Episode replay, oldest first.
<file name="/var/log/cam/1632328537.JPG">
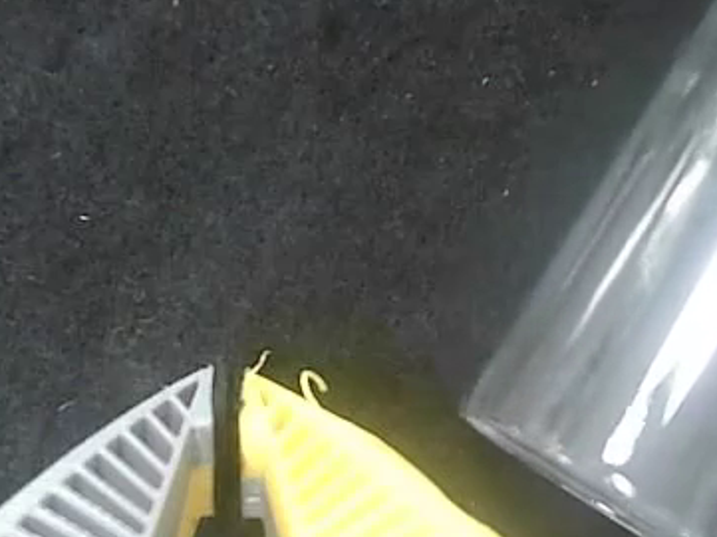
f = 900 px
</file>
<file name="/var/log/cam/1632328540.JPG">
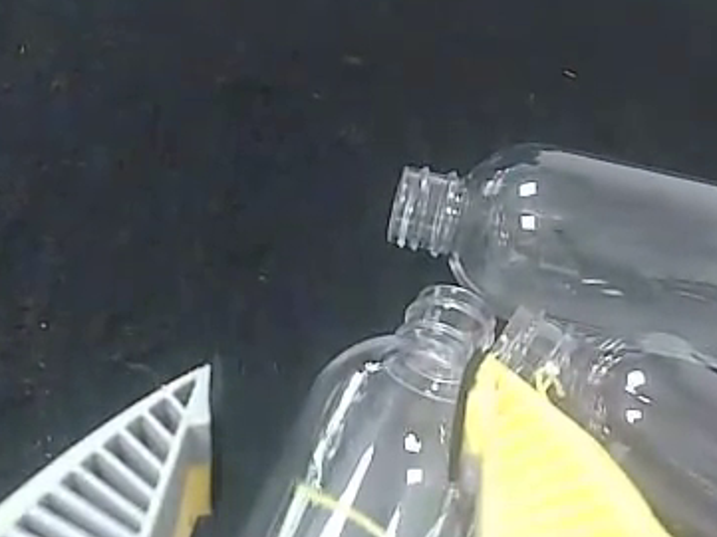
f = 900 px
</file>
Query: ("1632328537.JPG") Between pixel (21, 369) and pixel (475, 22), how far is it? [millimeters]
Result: 85mm.
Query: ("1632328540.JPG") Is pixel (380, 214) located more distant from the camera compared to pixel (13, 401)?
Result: Yes.
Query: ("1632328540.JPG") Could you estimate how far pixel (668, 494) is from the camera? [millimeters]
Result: 174mm.
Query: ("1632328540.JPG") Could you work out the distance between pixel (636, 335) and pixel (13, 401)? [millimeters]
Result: 134mm.
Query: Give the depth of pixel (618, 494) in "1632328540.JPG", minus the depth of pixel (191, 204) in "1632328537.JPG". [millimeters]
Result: -23mm.
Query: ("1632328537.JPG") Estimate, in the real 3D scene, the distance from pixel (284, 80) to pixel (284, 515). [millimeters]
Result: 66mm.
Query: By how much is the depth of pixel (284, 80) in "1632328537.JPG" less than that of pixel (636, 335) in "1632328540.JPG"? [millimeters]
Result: 61mm.
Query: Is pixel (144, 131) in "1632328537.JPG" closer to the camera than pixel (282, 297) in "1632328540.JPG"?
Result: Yes.
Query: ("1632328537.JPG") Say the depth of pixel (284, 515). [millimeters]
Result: 101mm.
